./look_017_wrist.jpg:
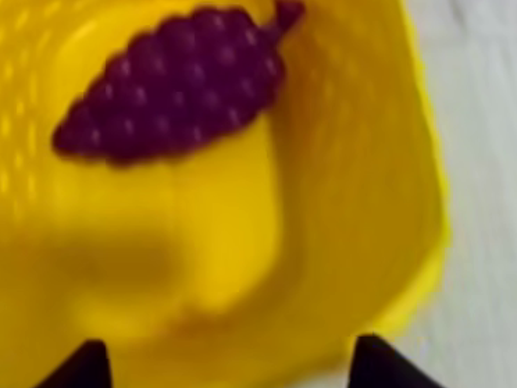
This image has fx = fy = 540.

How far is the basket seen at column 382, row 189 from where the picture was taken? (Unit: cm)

The camera is 19 cm from the basket seen at column 382, row 189.

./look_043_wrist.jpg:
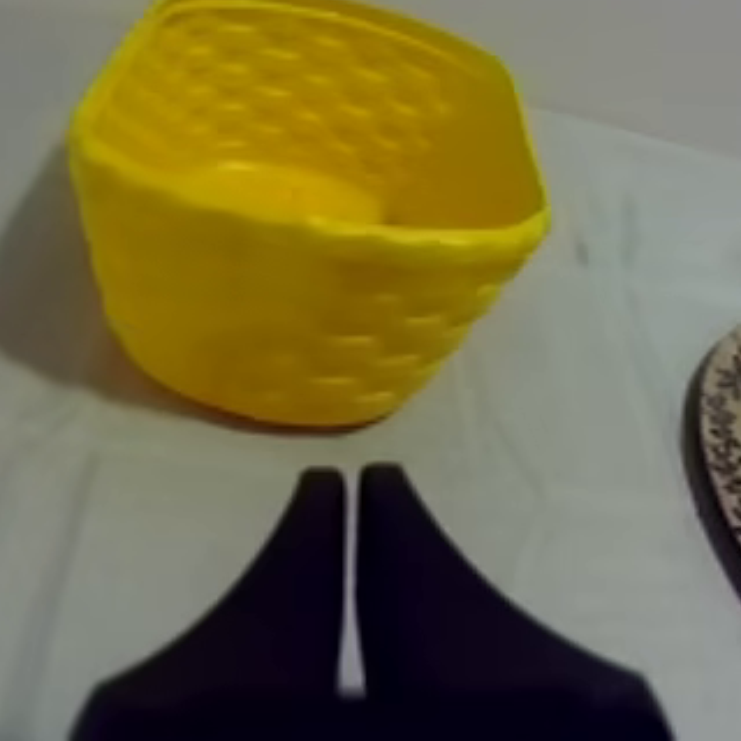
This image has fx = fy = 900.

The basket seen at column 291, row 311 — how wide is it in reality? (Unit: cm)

That'd be about 18 cm.

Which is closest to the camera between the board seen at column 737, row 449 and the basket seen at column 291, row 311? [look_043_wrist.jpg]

the basket

